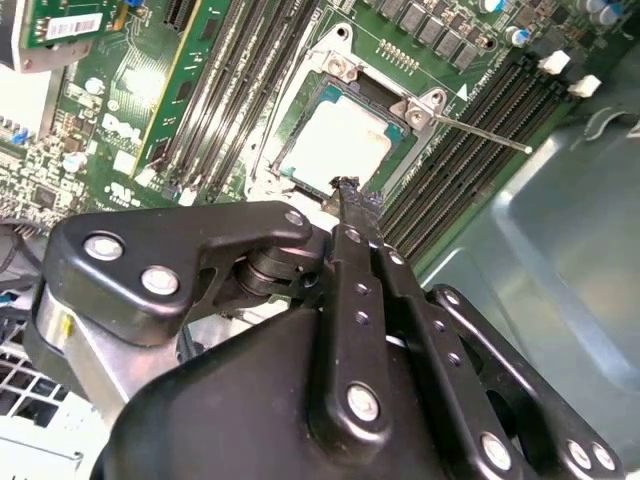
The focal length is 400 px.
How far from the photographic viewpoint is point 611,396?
0.125 m

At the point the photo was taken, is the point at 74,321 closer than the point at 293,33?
Yes

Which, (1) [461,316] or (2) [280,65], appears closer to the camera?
(1) [461,316]

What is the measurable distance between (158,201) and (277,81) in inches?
3.90

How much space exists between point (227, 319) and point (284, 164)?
0.139 metres

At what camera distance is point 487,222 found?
223 mm

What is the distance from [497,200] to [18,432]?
0.298 meters

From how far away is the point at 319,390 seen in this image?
6.3 cm

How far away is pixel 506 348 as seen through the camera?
0.107 metres

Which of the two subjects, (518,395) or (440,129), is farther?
(440,129)

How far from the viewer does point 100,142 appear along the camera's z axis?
0.211 meters

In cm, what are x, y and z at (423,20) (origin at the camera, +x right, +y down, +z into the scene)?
(4.7, -9.8, 17.7)

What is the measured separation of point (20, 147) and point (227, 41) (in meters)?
0.131

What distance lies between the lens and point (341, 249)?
111 millimetres

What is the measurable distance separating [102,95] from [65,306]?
0.167 m

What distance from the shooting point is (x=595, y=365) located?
0.135m

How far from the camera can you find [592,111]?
0.189 meters

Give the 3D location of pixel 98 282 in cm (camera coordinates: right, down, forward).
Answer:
(-3.6, 0.7, 6.4)

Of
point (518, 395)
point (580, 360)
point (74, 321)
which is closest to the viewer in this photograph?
point (74, 321)

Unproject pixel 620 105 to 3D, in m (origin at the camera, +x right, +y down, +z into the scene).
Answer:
(0.136, -0.060, 0.176)

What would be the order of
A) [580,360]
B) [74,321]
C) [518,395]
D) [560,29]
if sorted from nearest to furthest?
1. [74,321]
2. [518,395]
3. [580,360]
4. [560,29]

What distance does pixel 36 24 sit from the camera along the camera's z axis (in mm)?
122

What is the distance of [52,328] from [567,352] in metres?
0.162
